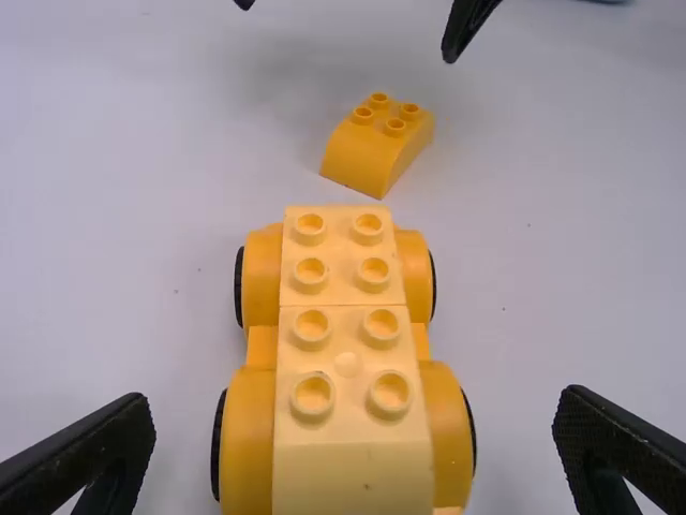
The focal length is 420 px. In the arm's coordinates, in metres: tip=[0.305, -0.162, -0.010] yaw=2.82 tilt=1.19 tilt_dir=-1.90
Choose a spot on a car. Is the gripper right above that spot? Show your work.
Car: pixel (341, 359)
Spot straight below the gripper: (354, 413)
Offset right in the picture ≈ -0.003 m
Offset up in the picture ≈ 0.009 m
Picture right, in the arm's axes = (cos(yaw), sin(yaw)) = (cos(2.82), sin(2.82)) = (-0.949, 0.316)
Picture up, in the arm's axes = (-sin(yaw), cos(yaw)) = (-0.316, -0.949)
Move = offset right * picture right + offset up * picture up = -0.003 * (-0.949, 0.316) + 0.009 * (-0.316, -0.949) = (0.000, -0.009) m
Goal = tip + move = (0.305, -0.162) + (0.000, -0.009) = (0.305, -0.171) m
Length of the move = sqrt(0.000^2 + (-0.009)^2) = 0.009 m
Lined up (within 0.02 m)? 0.009 < 0.02, so yes
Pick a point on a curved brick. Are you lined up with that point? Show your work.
Curved brick: pixel (377, 146)
Spot straight below the gripper: (354, 413)
Offset right in the picture ≈ 0.011 m
Offset up in the picture ≈ 0.120 m
Picture right, in the arm's axes = (cos(yaw), sin(yaw)) = (cos(2.82), sin(2.82)) = (-0.949, 0.316)
Picture up, in the arm's axes = (-sin(yaw), cos(yaw)) = (-0.316, -0.949)
Move = offset right * picture right + offset up * picture up = 0.011 * (-0.949, 0.316) + 0.120 * (-0.316, -0.949) = (-0.048, -0.110) m
Goal = tip + move = (0.305, -0.162) + (-0.048, -0.110) = (0.257, -0.272) m
Length of the move = sqrt((-0.048)^2 + (-0.110)^2) = 0.120 m
Lined up (within 0.02 m)? 0.120 >= 0.02, so no
